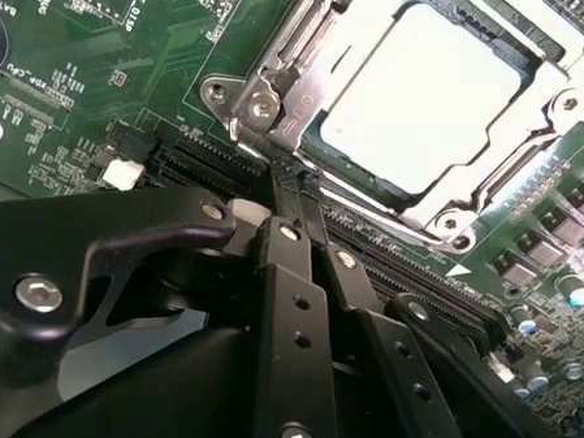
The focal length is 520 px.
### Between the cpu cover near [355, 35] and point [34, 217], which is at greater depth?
The cpu cover near [355, 35] is the farther one.

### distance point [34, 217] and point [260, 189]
Somewhere around 7.9 centimeters.

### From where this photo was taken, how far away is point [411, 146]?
About 14.8 centimeters.

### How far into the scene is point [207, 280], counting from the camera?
10.8 centimeters or so.

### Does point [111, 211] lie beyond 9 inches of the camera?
Nope

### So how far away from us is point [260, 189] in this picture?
Point [260, 189] sits about 15.1 centimeters away.

